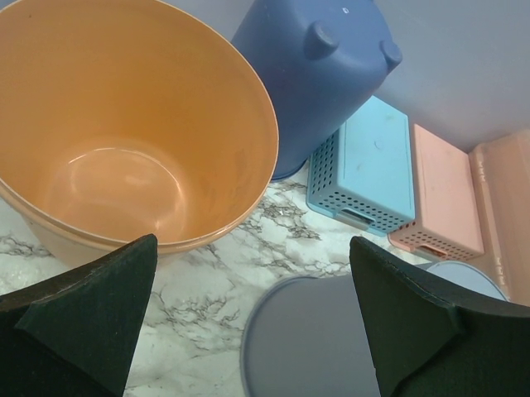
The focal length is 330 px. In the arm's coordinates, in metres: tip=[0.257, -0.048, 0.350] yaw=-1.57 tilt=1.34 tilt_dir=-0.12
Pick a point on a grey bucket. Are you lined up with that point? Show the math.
Grey bucket: pixel (304, 347)
Going straight down, the gripper lands at: (140, 312)
Error right in the image ≈ 0.171 m
Error up in the image ≈ -0.041 m
Image right, in the arm's axes = (cos(yaw), sin(yaw)) = (cos(-1.57), sin(-1.57)) = (0.001, -1.000)
Image up, in the arm's axes = (-sin(yaw), cos(yaw)) = (1.000, 0.001)
Move = error right * image right + error up * image up = 0.171 * (0.001, -1.000) + (-0.041) * (1.000, 0.001) = (-0.041, -0.171) m
Goal = tip + move = (0.257, -0.048) + (-0.041, -0.171) = (0.216, -0.219) m
Distance to move = sqrt((-0.041)^2 + (-0.171)^2) = 0.176 m
Lined up (within 0.02 m)? 0.176 >= 0.02, so no
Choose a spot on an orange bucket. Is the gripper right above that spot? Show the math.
Orange bucket: pixel (138, 128)
Going straight down, the gripper lands at: (140, 312)
Error right in the image ≈ -0.049 m
Error up in the image ≈ 0.237 m
Image right, in the arm's axes = (cos(yaw), sin(yaw)) = (cos(-1.57), sin(-1.57)) = (0.001, -1.000)
Image up, in the arm's axes = (-sin(yaw), cos(yaw)) = (1.000, 0.001)
Move = error right * image right + error up * image up = -0.049 * (0.001, -1.000) + 0.237 * (1.000, 0.001) = (0.237, 0.049) m
Goal = tip + move = (0.257, -0.048) + (0.237, 0.049) = (0.494, 0.001) m
Distance to move = sqrt(0.237^2 + 0.049^2) = 0.242 m
Lined up (within 0.02 m)? 0.242 >= 0.02, so no
